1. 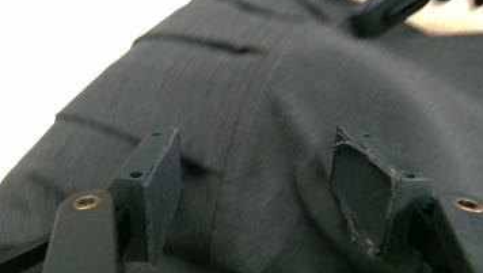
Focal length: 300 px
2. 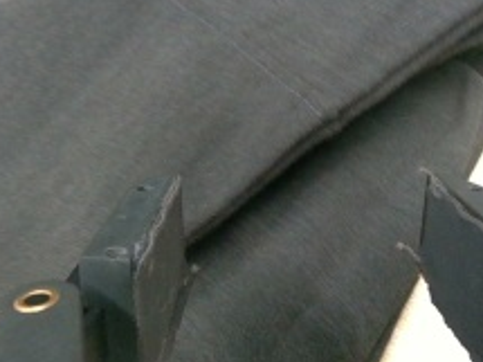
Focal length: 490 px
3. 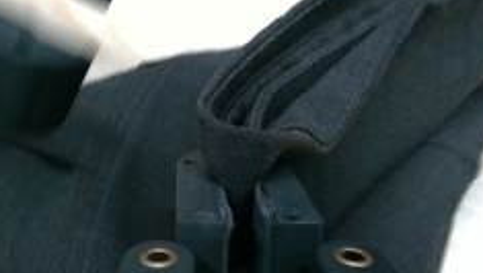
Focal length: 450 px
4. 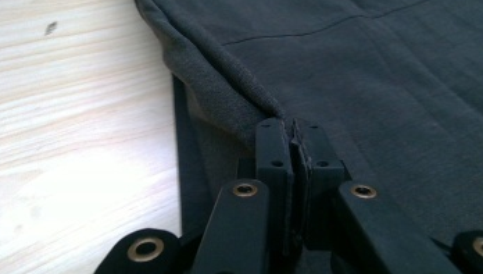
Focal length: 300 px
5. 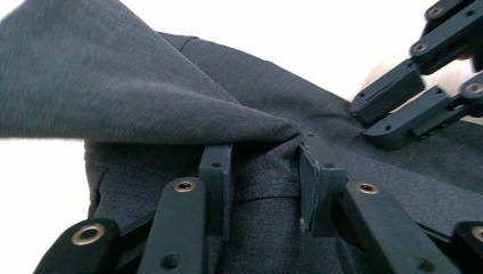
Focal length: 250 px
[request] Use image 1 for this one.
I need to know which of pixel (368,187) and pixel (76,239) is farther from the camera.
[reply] Pixel (368,187)
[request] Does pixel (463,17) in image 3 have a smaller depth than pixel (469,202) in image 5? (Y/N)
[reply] N
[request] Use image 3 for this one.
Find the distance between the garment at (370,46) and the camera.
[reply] 0.115m
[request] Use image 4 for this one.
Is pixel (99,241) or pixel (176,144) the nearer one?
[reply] Pixel (99,241)
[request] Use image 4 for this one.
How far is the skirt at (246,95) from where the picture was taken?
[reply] 0.161m
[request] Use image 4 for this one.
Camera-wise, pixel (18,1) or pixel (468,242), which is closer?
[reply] Pixel (468,242)
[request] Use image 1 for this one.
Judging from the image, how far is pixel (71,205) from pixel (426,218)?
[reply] 0.083m
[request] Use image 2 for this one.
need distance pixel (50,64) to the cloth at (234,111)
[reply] 0.079m
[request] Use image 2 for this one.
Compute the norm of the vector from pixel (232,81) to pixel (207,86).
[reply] 0.009m
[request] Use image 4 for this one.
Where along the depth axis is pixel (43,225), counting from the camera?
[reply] 0.154m
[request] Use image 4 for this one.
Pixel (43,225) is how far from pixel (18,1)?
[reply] 0.198m
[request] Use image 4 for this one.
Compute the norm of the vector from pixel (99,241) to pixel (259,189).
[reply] 0.112m
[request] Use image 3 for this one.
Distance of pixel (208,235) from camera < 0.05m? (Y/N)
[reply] N
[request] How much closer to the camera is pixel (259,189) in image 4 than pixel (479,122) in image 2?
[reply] 0.100m
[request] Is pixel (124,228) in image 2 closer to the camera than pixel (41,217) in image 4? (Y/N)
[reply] Y
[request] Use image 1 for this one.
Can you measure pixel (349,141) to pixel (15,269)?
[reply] 0.092m
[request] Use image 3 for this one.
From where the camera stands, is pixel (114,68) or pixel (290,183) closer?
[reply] Pixel (290,183)
